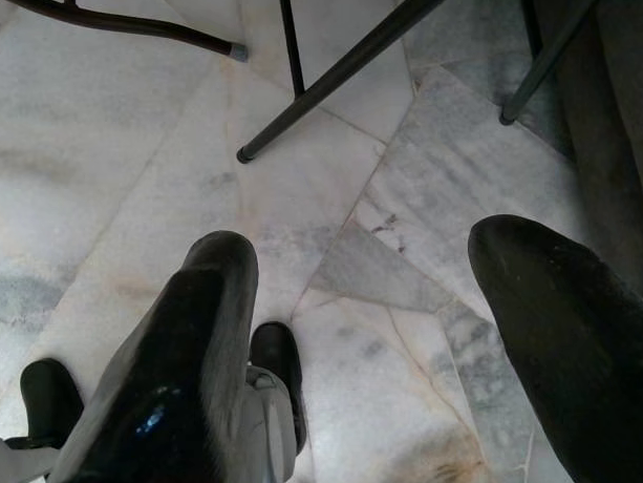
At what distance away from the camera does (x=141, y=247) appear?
642mm

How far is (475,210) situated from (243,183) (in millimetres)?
365

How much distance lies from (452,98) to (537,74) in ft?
0.570

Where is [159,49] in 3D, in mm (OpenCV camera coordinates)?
(-258, -305, 665)

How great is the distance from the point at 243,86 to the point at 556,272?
2.166 ft

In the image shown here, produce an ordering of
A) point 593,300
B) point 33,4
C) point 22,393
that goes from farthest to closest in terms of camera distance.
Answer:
1. point 22,393
2. point 33,4
3. point 593,300

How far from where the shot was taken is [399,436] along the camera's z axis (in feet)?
2.059

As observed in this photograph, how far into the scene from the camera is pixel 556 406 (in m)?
0.072

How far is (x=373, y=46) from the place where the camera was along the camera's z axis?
0.399 meters

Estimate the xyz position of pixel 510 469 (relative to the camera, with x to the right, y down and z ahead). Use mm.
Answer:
(279, 337, 626)

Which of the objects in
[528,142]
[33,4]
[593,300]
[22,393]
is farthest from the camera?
[528,142]

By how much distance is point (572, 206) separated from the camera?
66.7cm

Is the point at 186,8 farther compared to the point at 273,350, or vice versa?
the point at 186,8

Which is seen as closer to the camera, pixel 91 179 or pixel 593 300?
pixel 593 300

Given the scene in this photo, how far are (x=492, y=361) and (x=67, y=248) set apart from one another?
26.25 inches

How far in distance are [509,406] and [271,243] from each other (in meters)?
0.434

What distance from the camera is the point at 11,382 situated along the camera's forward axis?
0.620 metres

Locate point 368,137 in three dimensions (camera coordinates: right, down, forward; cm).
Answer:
(7.5, -16.5, 66.6)

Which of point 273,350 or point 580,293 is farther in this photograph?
point 273,350

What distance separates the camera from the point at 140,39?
2.184ft

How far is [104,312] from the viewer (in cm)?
63.3

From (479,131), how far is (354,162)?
0.212 m

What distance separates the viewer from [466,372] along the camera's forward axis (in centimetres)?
63.6
